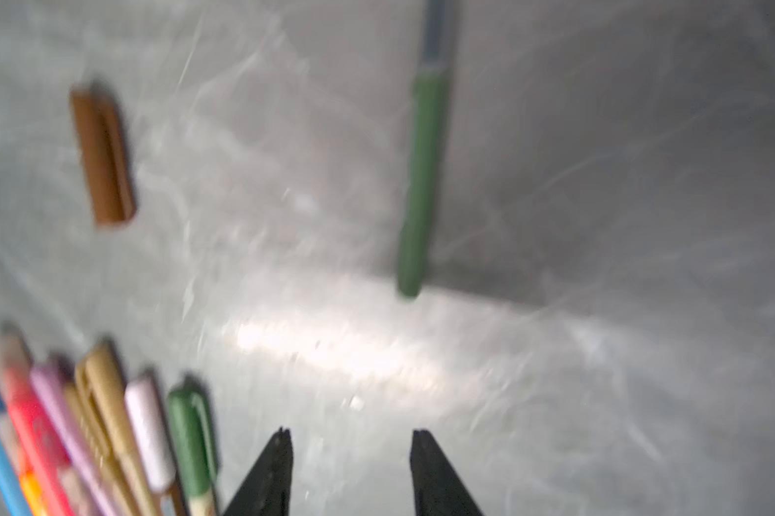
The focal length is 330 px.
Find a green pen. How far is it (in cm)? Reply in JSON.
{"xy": [190, 427], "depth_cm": 17.4}
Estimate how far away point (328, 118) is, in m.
0.139
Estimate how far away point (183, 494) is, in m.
0.197
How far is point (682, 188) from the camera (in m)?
0.121
